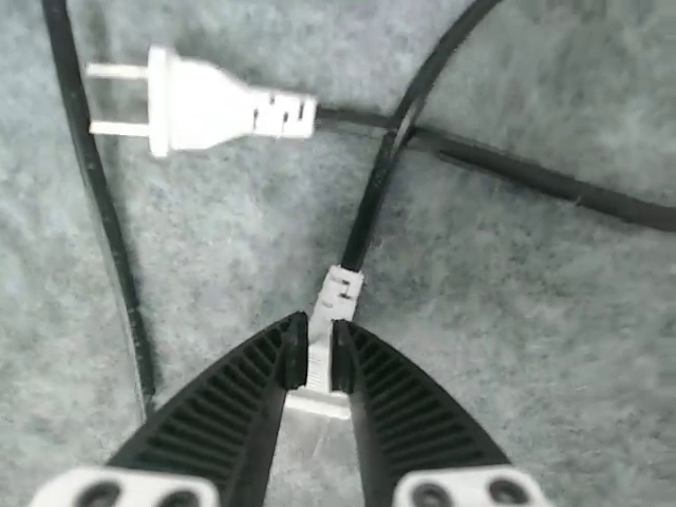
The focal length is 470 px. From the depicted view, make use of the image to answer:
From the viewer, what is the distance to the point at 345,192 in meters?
0.124

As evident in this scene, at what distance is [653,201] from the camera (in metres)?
0.120

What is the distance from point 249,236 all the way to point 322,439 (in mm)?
63

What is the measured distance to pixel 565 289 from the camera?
12.6 centimetres

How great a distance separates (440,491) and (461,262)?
0.066 m

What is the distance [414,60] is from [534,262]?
60 mm

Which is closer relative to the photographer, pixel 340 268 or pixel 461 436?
pixel 461 436

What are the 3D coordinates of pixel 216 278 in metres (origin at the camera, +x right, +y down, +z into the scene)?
(-0.036, 0.007, 0.131)

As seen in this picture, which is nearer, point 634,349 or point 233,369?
point 233,369

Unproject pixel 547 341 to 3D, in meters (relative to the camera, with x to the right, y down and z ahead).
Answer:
(0.054, 0.024, 0.129)

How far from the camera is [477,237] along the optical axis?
4.90 inches

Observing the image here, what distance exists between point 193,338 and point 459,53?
103 mm

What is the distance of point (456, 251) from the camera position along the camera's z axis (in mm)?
126

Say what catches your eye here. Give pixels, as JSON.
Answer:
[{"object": "held plug", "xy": [323, 365]}]

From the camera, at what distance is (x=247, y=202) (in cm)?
12.6

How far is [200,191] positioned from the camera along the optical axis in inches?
4.97

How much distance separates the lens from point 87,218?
0.130 m
